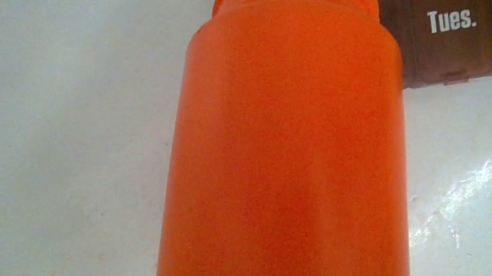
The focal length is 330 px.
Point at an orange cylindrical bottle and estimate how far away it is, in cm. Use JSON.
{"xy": [283, 274], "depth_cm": 5.5}
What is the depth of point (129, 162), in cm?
13.1
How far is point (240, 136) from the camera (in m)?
0.06
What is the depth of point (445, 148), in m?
0.14
